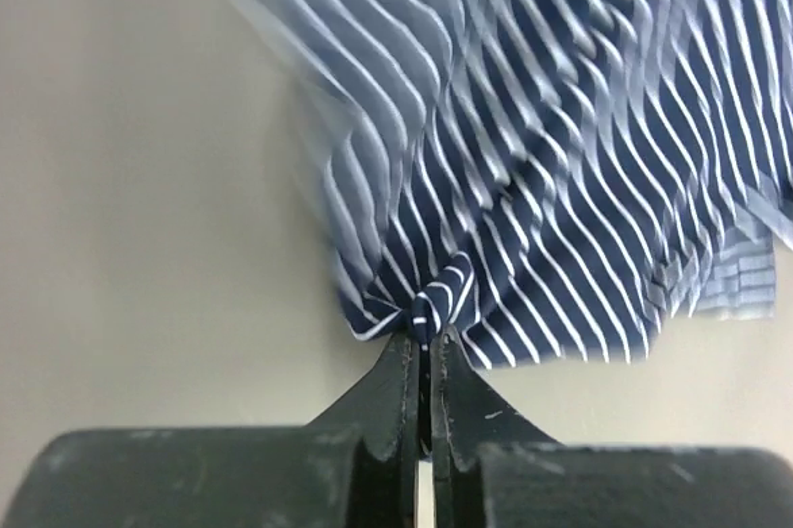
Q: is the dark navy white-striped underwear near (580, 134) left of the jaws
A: nope
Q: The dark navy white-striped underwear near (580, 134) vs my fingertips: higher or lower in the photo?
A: higher
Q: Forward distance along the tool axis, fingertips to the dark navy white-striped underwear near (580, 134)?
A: approx. 4.9cm
